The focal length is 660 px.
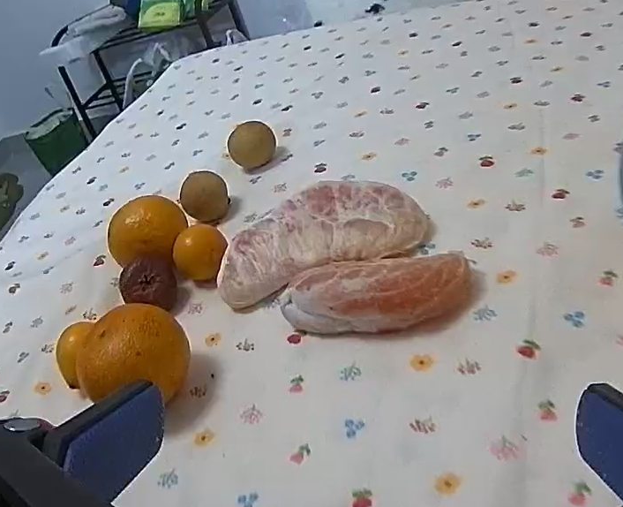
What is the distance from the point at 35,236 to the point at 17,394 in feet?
0.49

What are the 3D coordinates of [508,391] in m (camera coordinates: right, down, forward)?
(0.062, 0.045, 0.201)

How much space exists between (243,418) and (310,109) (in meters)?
0.23

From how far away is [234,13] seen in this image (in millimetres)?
2005

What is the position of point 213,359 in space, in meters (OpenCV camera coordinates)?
(-0.039, 0.042, 0.258)

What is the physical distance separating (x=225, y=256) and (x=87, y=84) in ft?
7.32

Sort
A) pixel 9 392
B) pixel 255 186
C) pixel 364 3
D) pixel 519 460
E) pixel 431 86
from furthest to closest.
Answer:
1. pixel 364 3
2. pixel 431 86
3. pixel 255 186
4. pixel 9 392
5. pixel 519 460

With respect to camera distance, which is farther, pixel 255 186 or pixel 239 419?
pixel 255 186

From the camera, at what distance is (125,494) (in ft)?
0.71

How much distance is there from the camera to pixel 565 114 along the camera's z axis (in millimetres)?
316

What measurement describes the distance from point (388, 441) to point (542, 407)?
4.9cm

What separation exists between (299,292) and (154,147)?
239 millimetres

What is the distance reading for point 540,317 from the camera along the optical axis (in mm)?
220

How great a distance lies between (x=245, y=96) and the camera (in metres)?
0.46

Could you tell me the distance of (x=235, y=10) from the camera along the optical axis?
201.4 cm

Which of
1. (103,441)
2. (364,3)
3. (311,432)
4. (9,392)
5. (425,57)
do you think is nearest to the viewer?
(103,441)

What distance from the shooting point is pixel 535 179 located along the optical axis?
0.924ft

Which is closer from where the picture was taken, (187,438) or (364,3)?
(187,438)

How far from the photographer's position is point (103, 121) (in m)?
2.32

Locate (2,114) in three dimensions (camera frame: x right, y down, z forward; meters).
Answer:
(-1.396, -0.604, 2.679)

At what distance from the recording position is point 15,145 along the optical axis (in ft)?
8.91

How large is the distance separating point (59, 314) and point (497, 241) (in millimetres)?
212

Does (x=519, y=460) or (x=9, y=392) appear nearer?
(x=519, y=460)
